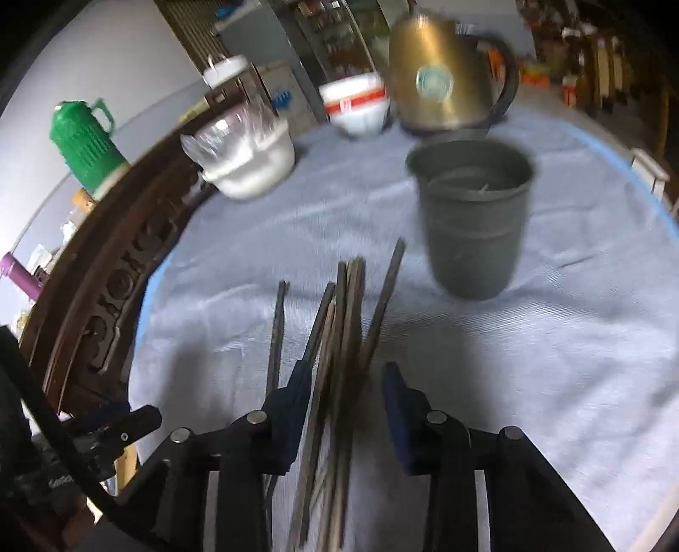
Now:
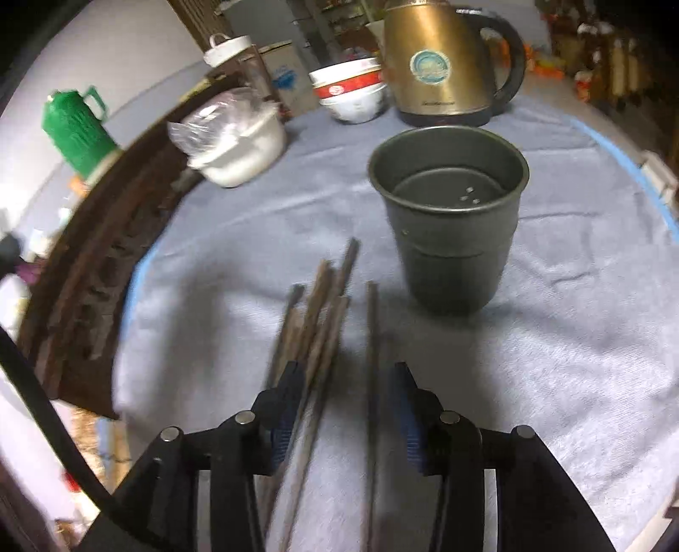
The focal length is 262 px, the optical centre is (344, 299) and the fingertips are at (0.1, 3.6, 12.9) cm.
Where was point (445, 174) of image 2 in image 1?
[463, 175]
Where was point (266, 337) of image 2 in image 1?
[299, 335]
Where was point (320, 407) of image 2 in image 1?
[345, 401]
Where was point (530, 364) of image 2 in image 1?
[549, 336]
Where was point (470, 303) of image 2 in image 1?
[489, 287]
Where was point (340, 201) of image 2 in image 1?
[358, 208]
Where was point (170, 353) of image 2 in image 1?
[188, 359]
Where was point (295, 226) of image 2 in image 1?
[314, 233]
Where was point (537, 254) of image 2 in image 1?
[544, 245]
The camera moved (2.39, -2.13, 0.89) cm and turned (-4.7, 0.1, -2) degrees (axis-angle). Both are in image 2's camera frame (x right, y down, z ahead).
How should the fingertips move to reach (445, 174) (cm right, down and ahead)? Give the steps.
Match in image 1: (463, 175)
Lens distortion: too large to triangulate
Estimated depth: about 14.5 cm
Right of the camera: about 6.5 cm
Down from the camera: about -8.0 cm
Offset = (right, down, depth) - fingertips = (6.5, -8.0, 14.5) - (0.1, 3.6, 12.9) = (6.4, -11.6, 1.6) cm
Between the fingers? no
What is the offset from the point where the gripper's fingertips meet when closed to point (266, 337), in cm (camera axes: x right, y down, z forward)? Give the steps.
Match in image 1: (299, 335)
Lens distortion: small
Corrected for the turn = (299, 335) rotated by (4.7, -0.1, 2) degrees = (298, 312)
Parallax in x = 298 - 266 = 32 px
Pixels from centre = 298 - 344 = -46 px
Depth = (focal length * move right - pixels from centre * move ahead) / parallax = (262 * 2.39 - (-46) * 0.89) / 32 = (626.18 - (-40.94)) / 32 = 667.12 / 32 = 20.8 cm
Right of the camera: about -6.4 cm
Down from the camera: about 3.1 cm
Offset = (right, down, depth) - fingertips = (-6.4, 3.1, 20.8) - (0.1, 3.6, 12.9) = (-6.5, -0.5, 7.9) cm
Between the fingers? no
